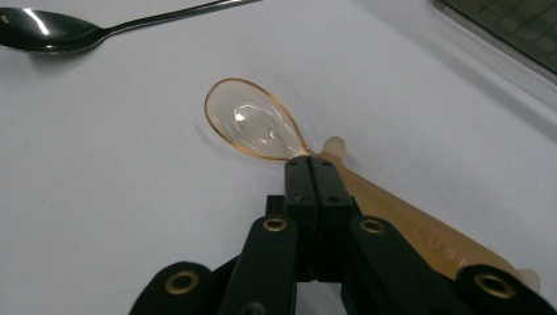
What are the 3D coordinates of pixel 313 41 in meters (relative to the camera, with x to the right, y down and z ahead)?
(0.019, -0.062, 0.151)

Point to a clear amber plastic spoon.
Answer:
[254, 124]

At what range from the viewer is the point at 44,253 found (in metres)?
0.10

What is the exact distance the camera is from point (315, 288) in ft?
0.29

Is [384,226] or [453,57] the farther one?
[453,57]

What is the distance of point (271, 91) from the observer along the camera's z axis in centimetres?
13.7

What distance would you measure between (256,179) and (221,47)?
0.255 ft

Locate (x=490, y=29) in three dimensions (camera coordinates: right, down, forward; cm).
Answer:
(11.0, -6.6, 14.6)

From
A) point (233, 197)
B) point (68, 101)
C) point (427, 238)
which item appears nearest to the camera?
point (427, 238)

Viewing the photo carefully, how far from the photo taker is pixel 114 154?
12.3cm

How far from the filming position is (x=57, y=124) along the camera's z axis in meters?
0.13

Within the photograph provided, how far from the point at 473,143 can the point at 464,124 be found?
0.01 metres

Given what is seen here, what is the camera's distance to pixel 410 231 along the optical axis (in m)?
0.09

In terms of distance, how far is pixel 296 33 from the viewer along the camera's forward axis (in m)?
0.15

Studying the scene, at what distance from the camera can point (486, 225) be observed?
0.11 m

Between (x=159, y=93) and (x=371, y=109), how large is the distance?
0.330ft

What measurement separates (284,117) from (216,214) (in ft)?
0.17

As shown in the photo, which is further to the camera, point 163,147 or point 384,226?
point 163,147
